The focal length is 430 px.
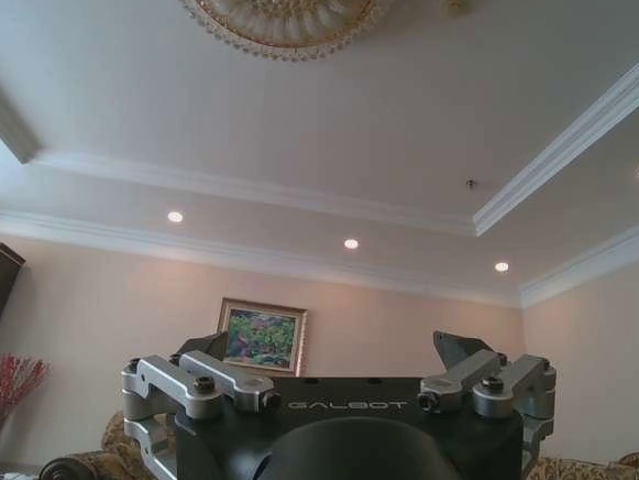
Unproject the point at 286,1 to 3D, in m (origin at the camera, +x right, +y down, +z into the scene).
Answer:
(-0.129, -0.931, 1.668)

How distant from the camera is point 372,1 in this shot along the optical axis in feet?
5.424

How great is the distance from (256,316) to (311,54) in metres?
2.474

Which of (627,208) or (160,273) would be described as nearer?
(627,208)

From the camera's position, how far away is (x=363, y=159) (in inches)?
109.28

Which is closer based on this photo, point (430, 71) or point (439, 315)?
point (430, 71)

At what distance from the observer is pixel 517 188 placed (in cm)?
284.9

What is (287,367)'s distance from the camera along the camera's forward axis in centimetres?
366.7

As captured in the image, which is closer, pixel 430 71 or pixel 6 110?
pixel 430 71

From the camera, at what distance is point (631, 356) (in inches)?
116.34

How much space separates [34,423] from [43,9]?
288.4cm

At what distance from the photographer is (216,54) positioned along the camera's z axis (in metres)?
2.101

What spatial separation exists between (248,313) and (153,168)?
57.91 inches

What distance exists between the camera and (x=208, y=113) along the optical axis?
2.511 meters

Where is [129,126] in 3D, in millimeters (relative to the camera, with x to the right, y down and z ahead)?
(-1199, -718, 2676)

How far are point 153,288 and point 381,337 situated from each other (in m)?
2.071

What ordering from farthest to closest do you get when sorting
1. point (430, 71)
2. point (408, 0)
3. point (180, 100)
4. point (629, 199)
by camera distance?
1. point (629, 199)
2. point (180, 100)
3. point (430, 71)
4. point (408, 0)

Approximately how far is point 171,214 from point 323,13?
230.3 centimetres

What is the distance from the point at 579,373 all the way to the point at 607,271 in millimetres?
838

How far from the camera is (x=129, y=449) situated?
2.567m

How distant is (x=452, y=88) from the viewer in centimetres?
217.1

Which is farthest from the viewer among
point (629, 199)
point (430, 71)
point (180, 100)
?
point (629, 199)

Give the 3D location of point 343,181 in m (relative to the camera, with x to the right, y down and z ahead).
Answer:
(0.170, -0.415, 3.044)
